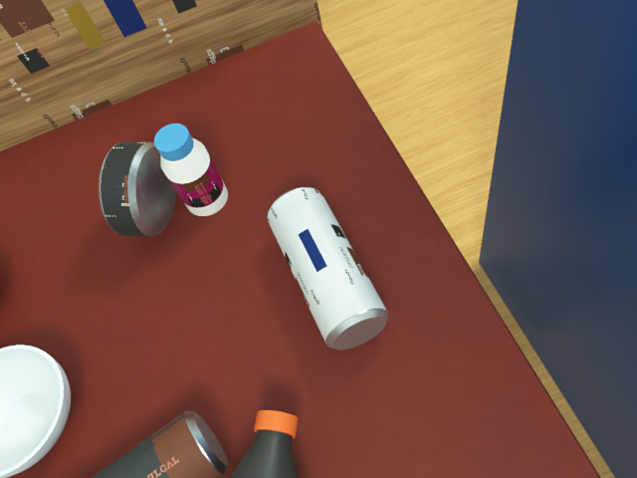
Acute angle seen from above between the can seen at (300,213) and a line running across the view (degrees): 66
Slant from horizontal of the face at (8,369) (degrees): 54
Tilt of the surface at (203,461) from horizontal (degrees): 42
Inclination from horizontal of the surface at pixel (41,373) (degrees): 42
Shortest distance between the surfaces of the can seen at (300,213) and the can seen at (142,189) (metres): 0.103
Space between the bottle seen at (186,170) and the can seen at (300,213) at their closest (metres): 0.063
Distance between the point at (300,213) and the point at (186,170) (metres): 0.107
